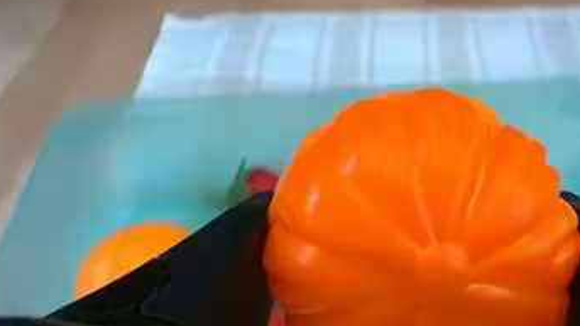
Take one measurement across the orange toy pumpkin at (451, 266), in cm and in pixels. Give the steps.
True size ≈ 4.7 cm
Opposite edges: (266, 247), (572, 279)
Apparent size = √((572 − 266)² + (279 − 247)²) = 308 px
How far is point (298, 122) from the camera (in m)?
0.278
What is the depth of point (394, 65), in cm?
36.8
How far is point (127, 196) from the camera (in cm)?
28.1
